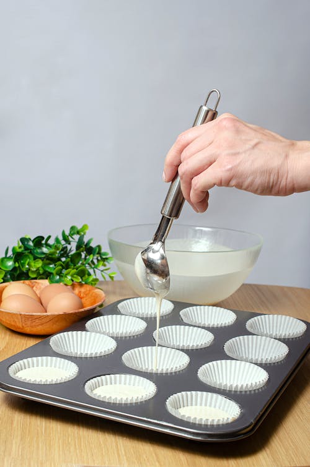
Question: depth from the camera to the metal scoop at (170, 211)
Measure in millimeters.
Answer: around 923 millimeters

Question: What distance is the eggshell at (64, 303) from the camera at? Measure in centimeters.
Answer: around 103.8 centimeters

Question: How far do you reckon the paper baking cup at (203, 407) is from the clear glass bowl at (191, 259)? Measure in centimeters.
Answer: around 30.7 centimeters

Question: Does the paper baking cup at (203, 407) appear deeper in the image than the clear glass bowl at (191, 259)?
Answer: nope

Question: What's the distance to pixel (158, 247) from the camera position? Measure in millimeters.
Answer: around 939 millimeters

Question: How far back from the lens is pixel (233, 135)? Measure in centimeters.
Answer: around 89.7 centimeters

